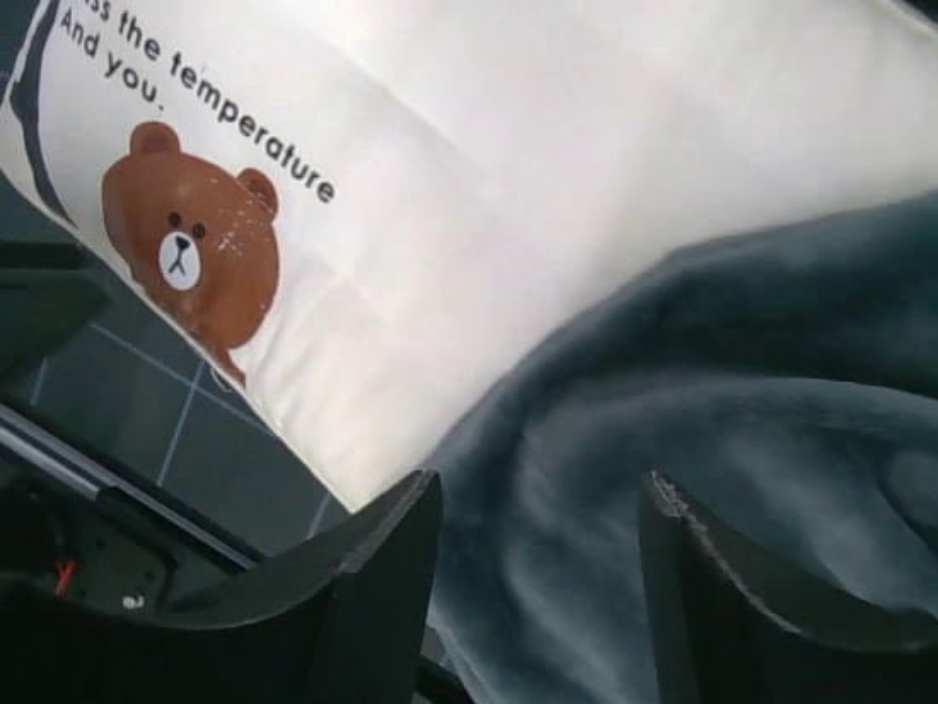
The left/right gap between the gripper fingers and the pillow @ (362, 195) measures 6.8 cm left.
The remaining forward travel before the fingers are even with the pillow @ (362, 195) is 14.2 cm.
